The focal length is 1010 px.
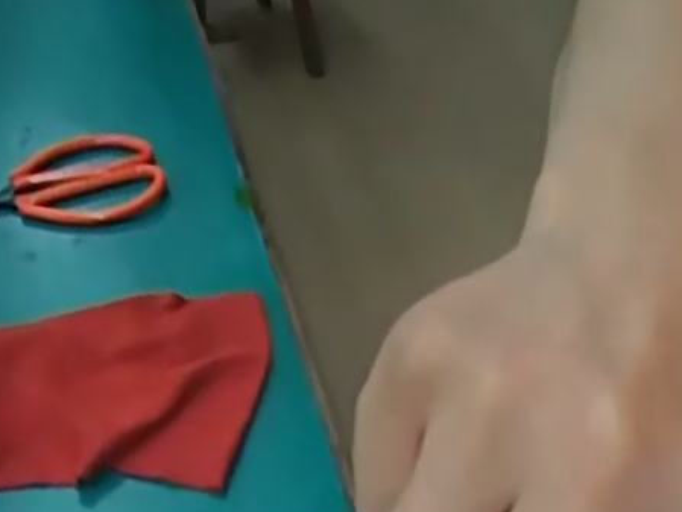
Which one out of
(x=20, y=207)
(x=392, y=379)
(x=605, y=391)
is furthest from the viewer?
(x=20, y=207)

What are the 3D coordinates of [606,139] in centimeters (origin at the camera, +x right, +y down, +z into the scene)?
(5.9, -2.6, 22.7)

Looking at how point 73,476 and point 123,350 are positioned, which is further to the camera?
point 123,350

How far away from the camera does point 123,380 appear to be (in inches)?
16.36

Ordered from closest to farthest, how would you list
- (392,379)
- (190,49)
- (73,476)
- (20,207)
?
1. (392,379)
2. (73,476)
3. (20,207)
4. (190,49)

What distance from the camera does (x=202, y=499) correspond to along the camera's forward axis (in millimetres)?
379

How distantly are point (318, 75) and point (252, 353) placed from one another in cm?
175.6

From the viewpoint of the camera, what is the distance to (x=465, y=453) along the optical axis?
0.561ft

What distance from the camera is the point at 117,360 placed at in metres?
0.423

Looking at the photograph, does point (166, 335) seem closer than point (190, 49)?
Yes

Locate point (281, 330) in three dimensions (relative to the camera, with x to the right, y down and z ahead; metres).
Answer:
(-0.027, 0.033, 0.455)

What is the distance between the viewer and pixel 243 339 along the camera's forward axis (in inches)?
17.27

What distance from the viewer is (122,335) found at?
437 millimetres

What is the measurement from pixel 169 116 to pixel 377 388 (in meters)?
0.405

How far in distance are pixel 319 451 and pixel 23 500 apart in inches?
4.49

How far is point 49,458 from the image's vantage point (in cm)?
38.6

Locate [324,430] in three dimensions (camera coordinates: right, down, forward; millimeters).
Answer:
(-7, 71, 414)

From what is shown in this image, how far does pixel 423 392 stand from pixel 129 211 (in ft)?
1.151

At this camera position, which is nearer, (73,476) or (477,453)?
(477,453)

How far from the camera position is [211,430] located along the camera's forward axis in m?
0.400

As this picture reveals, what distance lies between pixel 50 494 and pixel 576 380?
0.880 feet

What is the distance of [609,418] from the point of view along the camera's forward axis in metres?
0.160

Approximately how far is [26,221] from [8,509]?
0.555 feet
